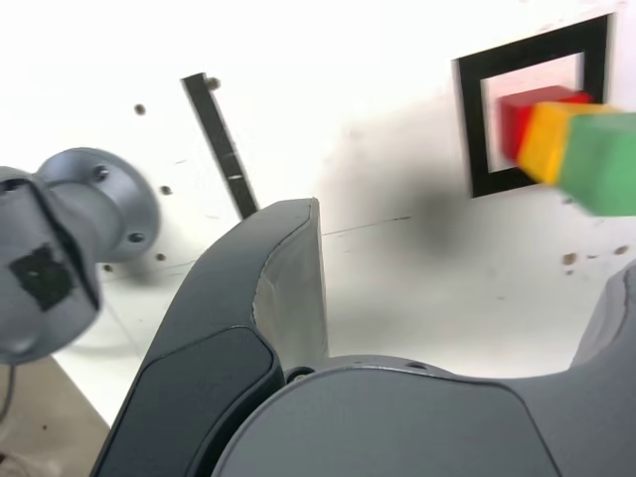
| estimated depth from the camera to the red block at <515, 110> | 0.245m. |
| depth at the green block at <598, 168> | 0.180m. |
